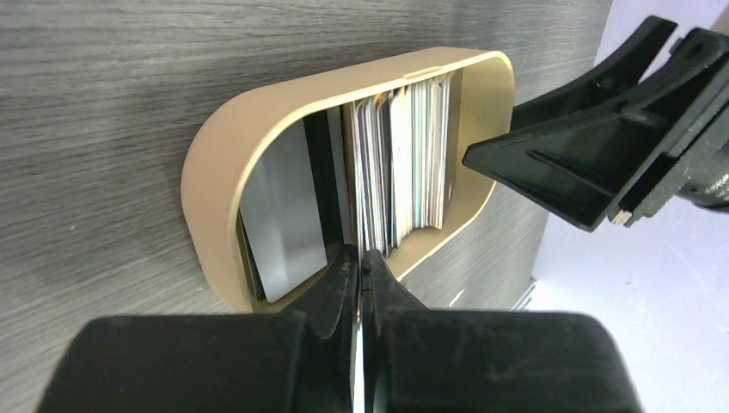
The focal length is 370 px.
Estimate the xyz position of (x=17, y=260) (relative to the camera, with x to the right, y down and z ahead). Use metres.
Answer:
(-0.100, 0.015, 0.107)

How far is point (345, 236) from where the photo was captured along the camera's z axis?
19.0 centimetres

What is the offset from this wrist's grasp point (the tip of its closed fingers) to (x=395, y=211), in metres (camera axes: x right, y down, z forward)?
(0.018, -0.017, 0.039)

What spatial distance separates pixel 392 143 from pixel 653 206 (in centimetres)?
14.4

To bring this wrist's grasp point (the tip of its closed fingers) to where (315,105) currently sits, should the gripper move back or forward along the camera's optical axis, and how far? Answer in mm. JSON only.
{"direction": "back", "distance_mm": 38}

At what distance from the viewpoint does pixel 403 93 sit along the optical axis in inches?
6.43

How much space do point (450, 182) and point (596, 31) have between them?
36.0 centimetres

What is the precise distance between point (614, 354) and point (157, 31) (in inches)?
5.32

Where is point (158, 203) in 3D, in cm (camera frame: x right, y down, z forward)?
(-7.3, -0.2, 13.1)

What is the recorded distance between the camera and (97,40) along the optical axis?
10.3 centimetres

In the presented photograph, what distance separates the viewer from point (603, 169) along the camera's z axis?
19.7 centimetres

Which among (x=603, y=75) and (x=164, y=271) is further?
(x=603, y=75)

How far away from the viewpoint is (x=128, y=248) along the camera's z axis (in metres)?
0.129

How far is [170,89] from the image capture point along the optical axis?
0.397 feet

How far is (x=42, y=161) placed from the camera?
103 mm

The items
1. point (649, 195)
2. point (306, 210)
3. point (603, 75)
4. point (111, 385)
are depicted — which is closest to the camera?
point (111, 385)

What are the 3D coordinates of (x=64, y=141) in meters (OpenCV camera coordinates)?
(-0.086, -0.019, 0.105)

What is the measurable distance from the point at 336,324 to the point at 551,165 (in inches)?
6.98

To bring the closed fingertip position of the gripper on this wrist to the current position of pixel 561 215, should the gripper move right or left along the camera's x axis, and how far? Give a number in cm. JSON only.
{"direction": "right", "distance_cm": 11.6}

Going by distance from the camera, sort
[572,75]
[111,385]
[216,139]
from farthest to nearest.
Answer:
1. [572,75]
2. [216,139]
3. [111,385]

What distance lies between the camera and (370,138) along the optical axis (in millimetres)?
162

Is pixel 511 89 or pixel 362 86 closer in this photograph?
pixel 362 86

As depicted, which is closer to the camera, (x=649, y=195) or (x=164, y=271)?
(x=164, y=271)

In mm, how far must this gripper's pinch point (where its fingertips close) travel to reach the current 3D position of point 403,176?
53

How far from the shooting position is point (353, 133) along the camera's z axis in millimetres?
155

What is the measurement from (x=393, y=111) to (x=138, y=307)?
128mm

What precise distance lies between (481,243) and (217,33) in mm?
335
